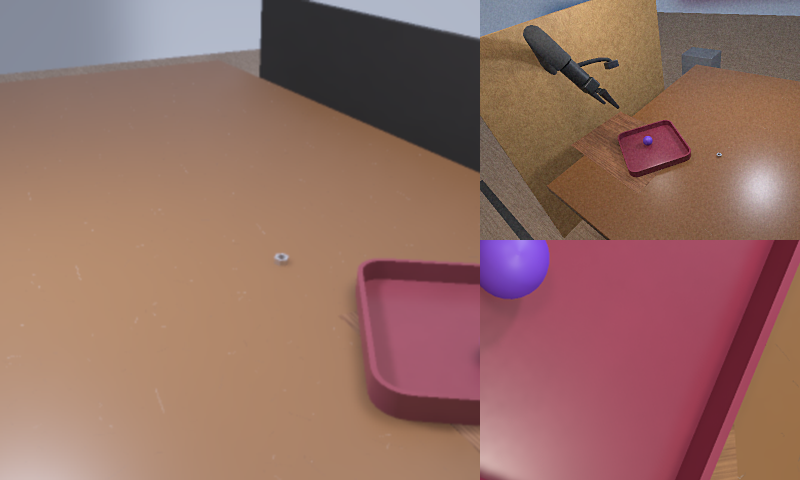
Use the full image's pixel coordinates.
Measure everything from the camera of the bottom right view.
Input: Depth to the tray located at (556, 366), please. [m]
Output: I'd say 0.354 m.
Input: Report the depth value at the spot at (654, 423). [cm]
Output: The depth is 37.8 cm.
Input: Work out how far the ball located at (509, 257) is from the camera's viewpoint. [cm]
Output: Depth: 30.4 cm.
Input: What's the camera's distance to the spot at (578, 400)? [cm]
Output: The depth is 36.0 cm.
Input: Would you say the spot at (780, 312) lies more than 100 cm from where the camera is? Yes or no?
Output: No.
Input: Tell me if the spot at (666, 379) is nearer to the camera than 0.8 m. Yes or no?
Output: Yes.
